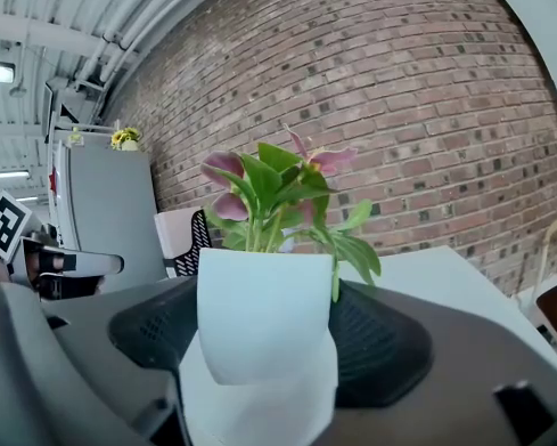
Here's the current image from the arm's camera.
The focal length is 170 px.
| distance the small white pot seen at x=264, y=310 to the spot at pixel x=324, y=115 | 26.7 inches. |
| distance from the spot at pixel x=345, y=128 to the spot at pixel x=292, y=316 | 25.6 inches. |
| camera range gap the spot at pixel x=328, y=71 over the small white pot seen at x=264, y=310 | 16.7 inches. |
| distance camera to the spot at pixel x=181, y=75 | 29.7 inches. |
| the spot at pixel x=292, y=316 distance from lens | 3.0 inches. |
| distance the spot at pixel x=328, y=71 to the spot at pixel x=369, y=242 | 26.7 inches. |
| est. distance the spot at pixel x=150, y=216 to the spot at pixel x=181, y=75 | 36.7 inches. |
| larger camera distance the spot at pixel x=150, y=216 or the spot at pixel x=345, y=128 | The spot at pixel x=150, y=216. |
